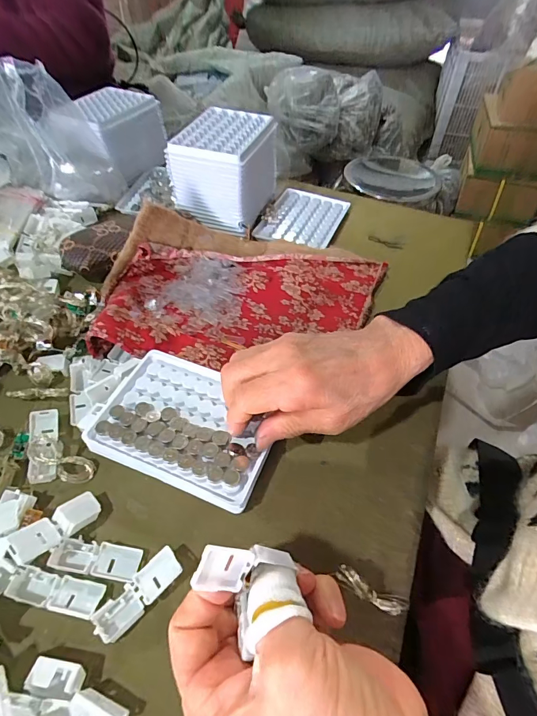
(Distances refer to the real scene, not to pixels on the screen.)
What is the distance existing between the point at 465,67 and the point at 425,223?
7.591ft

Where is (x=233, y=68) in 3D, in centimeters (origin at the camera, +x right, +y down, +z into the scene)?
(-15.3, -126.8, 171.6)

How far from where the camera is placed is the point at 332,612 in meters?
0.188

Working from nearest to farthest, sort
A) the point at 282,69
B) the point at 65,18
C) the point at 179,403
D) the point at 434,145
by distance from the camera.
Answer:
the point at 179,403 → the point at 65,18 → the point at 282,69 → the point at 434,145

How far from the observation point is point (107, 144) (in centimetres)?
51.1

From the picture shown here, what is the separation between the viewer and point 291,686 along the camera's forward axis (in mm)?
139

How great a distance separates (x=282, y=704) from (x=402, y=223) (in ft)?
1.711

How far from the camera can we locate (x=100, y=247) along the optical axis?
0.411m

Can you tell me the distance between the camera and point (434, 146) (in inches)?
93.93

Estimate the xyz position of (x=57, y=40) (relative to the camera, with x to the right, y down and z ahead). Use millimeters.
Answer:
(-442, -666, 821)

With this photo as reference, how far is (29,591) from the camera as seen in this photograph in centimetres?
24.3

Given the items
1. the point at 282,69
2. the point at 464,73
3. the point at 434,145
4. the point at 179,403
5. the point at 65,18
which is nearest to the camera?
the point at 179,403

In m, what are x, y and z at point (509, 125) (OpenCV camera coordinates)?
(0.853, -0.824, 1.387)

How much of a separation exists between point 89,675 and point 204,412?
168 millimetres

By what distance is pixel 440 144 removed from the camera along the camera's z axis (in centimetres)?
238.8

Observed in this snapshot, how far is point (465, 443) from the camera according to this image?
3.849 ft

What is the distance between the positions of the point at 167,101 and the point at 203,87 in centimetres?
20.3

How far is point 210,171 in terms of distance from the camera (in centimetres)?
43.5

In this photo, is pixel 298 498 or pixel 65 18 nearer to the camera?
pixel 298 498

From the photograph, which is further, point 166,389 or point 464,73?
point 464,73

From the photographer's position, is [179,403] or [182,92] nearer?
[179,403]

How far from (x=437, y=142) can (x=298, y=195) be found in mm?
2348

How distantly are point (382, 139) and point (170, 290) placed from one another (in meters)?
1.452
